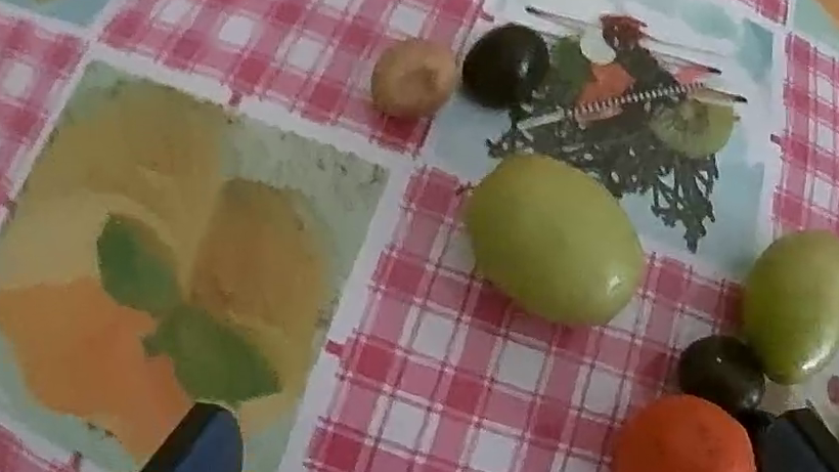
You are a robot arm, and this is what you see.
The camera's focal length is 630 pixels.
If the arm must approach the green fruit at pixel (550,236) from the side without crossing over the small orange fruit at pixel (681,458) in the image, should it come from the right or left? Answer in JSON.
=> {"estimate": "left"}
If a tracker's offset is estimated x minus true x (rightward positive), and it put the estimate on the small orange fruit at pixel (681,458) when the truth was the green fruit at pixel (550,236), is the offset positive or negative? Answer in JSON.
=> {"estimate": "positive"}
